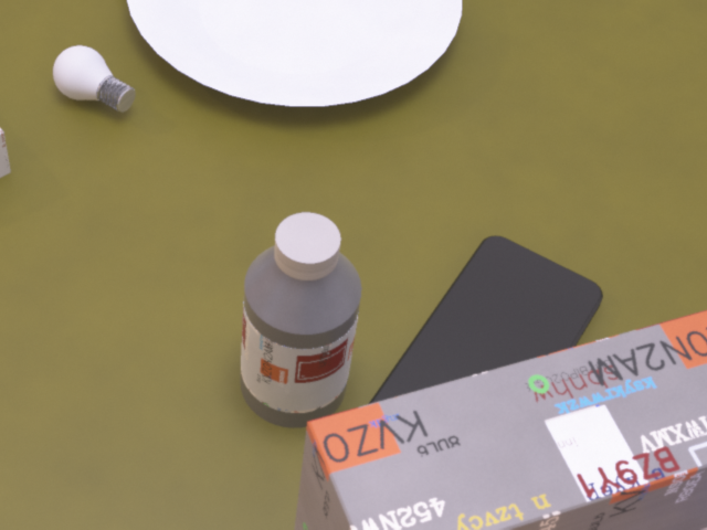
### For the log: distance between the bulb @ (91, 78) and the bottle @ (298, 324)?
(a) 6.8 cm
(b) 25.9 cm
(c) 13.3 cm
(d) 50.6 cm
(b)

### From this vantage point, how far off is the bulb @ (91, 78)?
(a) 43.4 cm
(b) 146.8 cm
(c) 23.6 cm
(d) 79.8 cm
(d)

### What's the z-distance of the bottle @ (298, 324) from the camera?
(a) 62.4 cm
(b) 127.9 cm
(a)

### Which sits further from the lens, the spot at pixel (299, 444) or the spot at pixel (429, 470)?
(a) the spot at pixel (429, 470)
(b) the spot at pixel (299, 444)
(b)

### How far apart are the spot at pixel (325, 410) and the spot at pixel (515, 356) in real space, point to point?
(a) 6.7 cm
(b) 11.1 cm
(b)

